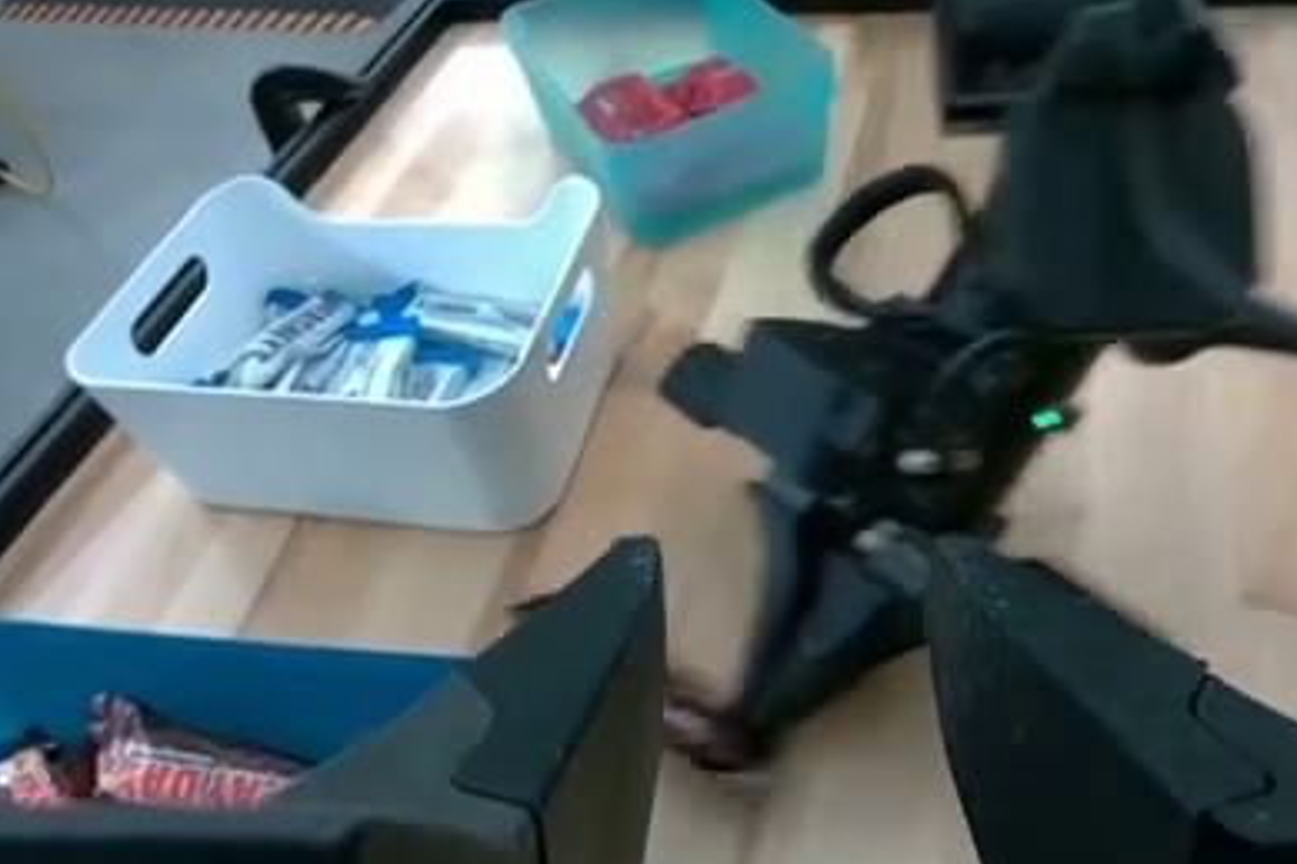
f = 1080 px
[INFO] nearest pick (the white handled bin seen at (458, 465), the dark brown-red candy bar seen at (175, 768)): The dark brown-red candy bar
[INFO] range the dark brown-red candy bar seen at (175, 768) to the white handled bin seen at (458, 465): 13.3 cm
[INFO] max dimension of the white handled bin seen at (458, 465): 21.7 cm
